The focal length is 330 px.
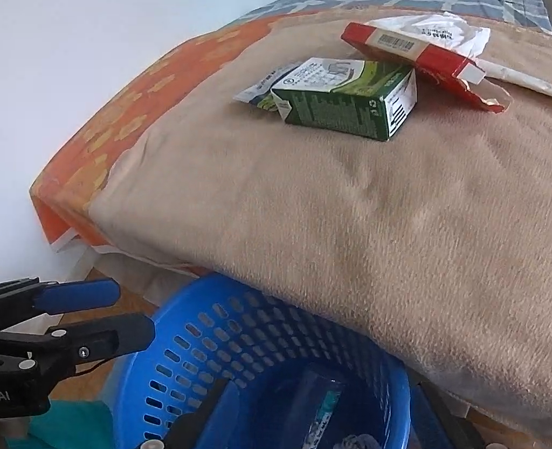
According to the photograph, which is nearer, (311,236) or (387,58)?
(311,236)

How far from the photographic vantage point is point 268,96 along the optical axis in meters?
0.331

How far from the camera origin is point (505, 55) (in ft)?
0.984

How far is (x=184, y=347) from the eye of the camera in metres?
0.320

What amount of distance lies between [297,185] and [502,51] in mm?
334

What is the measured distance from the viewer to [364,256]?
188 millimetres

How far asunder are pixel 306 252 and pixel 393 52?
18.0 cm

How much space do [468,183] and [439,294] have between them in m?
0.086

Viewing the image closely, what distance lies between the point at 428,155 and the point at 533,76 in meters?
0.213

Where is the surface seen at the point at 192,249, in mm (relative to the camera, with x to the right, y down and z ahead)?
(-65, 17, 253)

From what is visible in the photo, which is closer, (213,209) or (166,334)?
(213,209)

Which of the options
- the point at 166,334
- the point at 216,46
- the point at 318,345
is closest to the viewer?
the point at 166,334

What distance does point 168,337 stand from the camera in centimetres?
30.4

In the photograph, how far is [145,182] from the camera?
33.8cm

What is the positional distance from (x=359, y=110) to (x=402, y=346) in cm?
17.0

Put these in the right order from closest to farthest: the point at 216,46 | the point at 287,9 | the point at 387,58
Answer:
the point at 387,58
the point at 216,46
the point at 287,9

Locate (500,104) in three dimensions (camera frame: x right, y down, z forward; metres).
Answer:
(0.176, -0.110, 0.217)

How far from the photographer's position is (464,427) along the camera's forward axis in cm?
6.8

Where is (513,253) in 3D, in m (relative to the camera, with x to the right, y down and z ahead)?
(0.136, 0.011, 0.156)

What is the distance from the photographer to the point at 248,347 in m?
0.378

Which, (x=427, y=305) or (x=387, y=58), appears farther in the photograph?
(x=387, y=58)

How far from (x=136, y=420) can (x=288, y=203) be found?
0.776 feet

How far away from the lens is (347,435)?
1.131 ft
